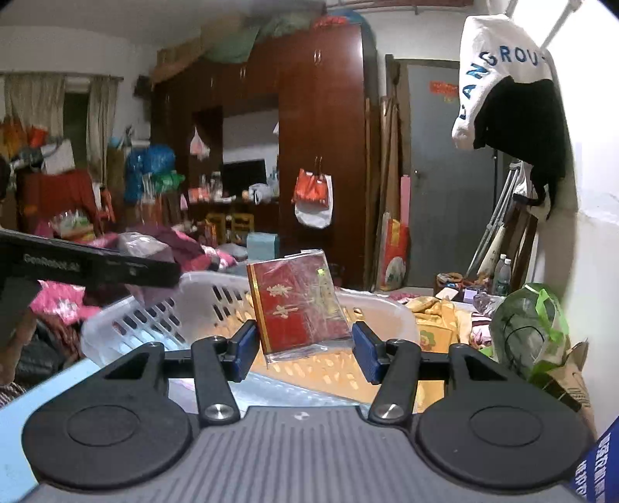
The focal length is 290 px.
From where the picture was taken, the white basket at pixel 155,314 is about 1 ft away.
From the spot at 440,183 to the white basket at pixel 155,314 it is 8 ft.
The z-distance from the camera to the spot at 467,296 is 4 ft.
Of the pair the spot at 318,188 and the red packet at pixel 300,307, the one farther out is the spot at 318,188.
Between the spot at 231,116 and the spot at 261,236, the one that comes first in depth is the spot at 261,236.
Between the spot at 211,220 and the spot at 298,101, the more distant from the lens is the spot at 211,220.
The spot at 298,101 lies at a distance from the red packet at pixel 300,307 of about 8 ft.
